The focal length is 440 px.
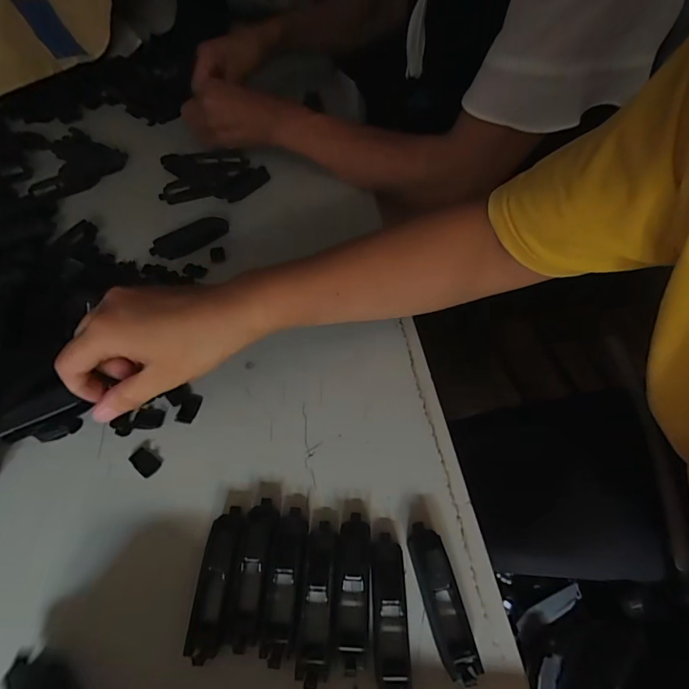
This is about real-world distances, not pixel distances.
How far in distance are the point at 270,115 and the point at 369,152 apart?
121 mm

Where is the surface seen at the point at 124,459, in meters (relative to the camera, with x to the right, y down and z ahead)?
(-0.145, 0.076, 0.289)

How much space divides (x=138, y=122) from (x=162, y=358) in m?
0.475

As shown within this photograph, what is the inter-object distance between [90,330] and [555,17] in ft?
1.293

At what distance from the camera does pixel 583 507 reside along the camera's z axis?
1.308 ft

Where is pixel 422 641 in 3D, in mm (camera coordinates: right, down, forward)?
(40, 153, 227)

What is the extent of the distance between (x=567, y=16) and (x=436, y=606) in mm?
412

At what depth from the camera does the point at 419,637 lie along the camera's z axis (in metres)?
0.228

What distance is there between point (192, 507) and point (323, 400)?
11.0 cm

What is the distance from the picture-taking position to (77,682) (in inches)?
8.29

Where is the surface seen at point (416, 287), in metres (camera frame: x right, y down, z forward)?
(0.049, -0.039, 0.297)

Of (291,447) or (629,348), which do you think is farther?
(629,348)

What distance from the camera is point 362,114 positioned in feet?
3.088

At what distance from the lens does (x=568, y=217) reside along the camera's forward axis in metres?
0.255

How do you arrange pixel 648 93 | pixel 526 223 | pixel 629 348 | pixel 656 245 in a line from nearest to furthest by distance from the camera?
pixel 648 93 → pixel 656 245 → pixel 526 223 → pixel 629 348

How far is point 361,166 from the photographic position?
471mm

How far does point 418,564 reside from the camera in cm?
24.2

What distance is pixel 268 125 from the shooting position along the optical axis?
1.589 feet

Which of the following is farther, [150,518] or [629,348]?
[629,348]

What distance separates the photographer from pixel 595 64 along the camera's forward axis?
0.354 metres

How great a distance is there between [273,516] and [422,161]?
13.98 inches

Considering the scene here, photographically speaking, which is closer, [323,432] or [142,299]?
[142,299]

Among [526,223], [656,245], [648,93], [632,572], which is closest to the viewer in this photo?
[648,93]
